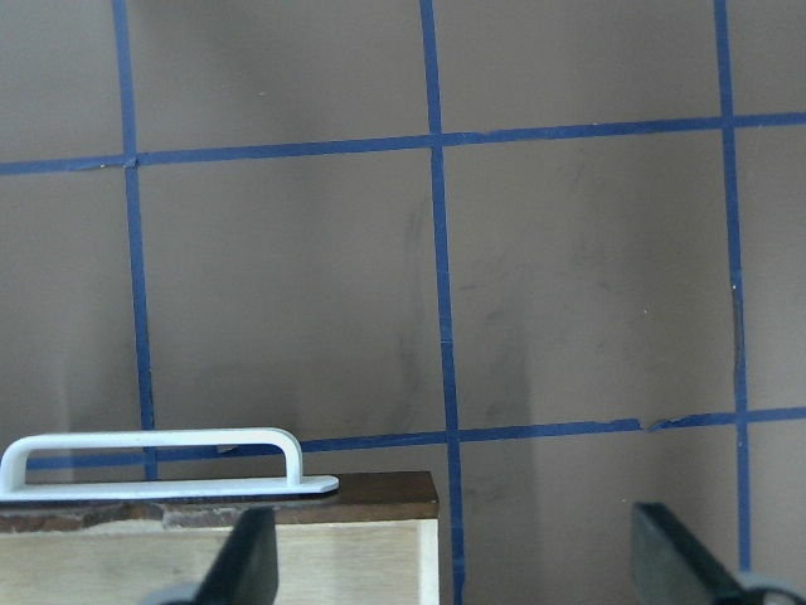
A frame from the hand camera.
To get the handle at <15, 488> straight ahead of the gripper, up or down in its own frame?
down
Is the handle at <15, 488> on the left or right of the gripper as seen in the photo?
left
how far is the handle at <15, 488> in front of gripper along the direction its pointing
16.1 centimetres
